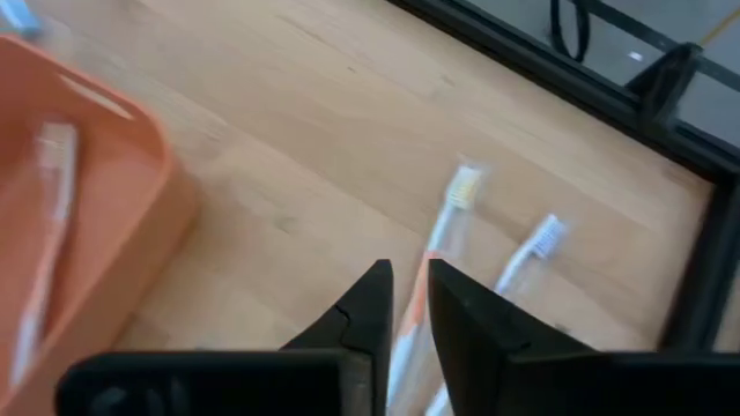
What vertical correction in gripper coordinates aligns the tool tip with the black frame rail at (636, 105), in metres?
0.031 up

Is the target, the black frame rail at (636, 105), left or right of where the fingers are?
right

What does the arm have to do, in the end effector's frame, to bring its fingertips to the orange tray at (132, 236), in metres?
0.129 to the left, 0.021 down, 0.071 forward

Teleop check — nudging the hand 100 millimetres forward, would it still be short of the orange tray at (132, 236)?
no

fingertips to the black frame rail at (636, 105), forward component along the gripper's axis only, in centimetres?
20.0

